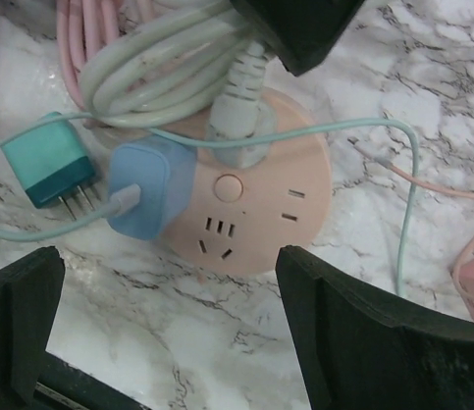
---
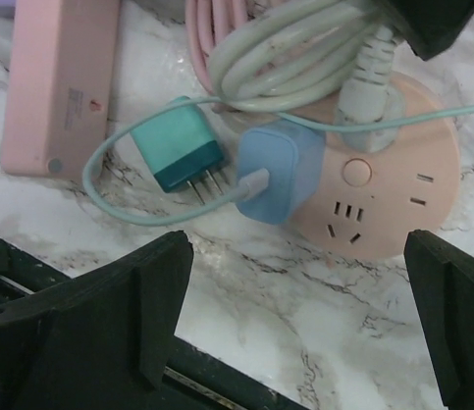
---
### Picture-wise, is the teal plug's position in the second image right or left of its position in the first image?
right

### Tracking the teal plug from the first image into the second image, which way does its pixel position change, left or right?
right

